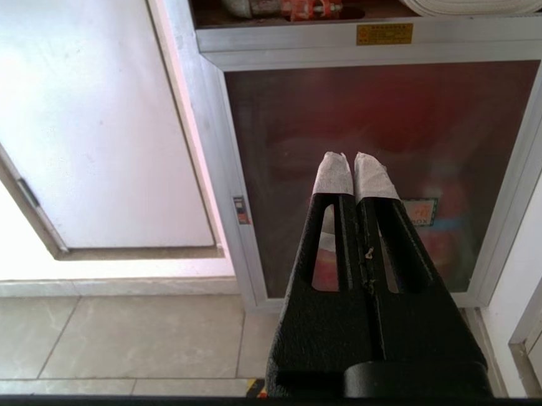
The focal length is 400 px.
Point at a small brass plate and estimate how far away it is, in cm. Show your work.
Pixel: (384, 34)
Edges: (356, 35), (411, 33)
Size in pixels = √((411 − 356)² + (35 − 33)²) = 55 px
True size ≈ 9.3 cm
Distance from the camera = focal length × true size / size in pixels = 400 × 9.3 / 55 = 67.6 cm
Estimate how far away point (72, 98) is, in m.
1.00
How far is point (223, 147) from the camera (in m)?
0.82
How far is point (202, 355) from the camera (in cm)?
127.3
